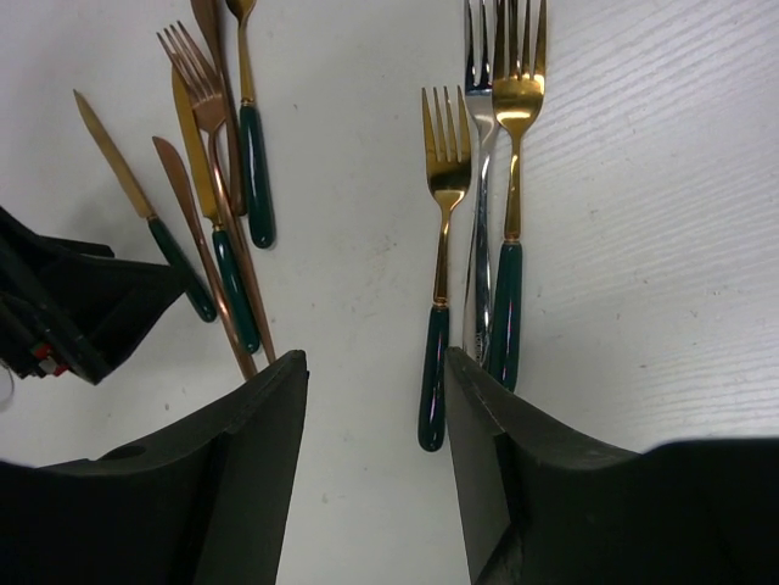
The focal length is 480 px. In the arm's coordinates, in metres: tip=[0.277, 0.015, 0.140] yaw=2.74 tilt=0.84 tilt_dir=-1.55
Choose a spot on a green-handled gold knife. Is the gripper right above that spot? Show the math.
Green-handled gold knife: at (199, 295)
Going straight down, the gripper lands at: (473, 306)
Offset right in the picture ≈ -0.186 m
Offset up in the picture ≈ -0.001 m
Picture right, in the arm's axes = (cos(yaw), sin(yaw)) = (cos(2.74), sin(2.74)) = (-0.920, 0.391)
Picture up, in the arm's axes = (-sin(yaw), cos(yaw)) = (-0.391, -0.920)
Move = offset right × picture right + offset up × picture up = -0.186 × (-0.920, 0.391) + (-0.001) × (-0.391, -0.920) = (0.172, -0.072) m
Target = tip + move = (0.277, 0.015) + (0.172, -0.072) = (0.449, -0.057) m
Distance to move = √(0.172² + (-0.072)²) = 0.186 m
Lined up (within 0.02 m)? 0.186 ≥ 0.02, so no
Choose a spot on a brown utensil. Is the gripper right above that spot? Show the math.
Brown utensil: at (209, 27)
Going straight down, the gripper lands at: (473, 306)
Offset right in the picture ≈ -0.158 m
Offset up in the picture ≈ 0.163 m
Picture right, in the arm's axes = (cos(yaw), sin(yaw)) = (cos(2.74), sin(2.74)) = (-0.920, 0.391)
Picture up, in the arm's axes = (-sin(yaw), cos(yaw)) = (-0.391, -0.920)
Move = offset right × picture right + offset up × picture up = -0.158 × (-0.920, 0.391) + 0.163 × (-0.391, -0.920) = (0.082, -0.212) m
Target = tip + move = (0.277, 0.015) + (0.082, -0.212) = (0.359, -0.197) m
Distance to move = √(0.082² + (-0.212)²) = 0.227 m
Lined up (within 0.02 m)? 0.227 ≥ 0.02, so no
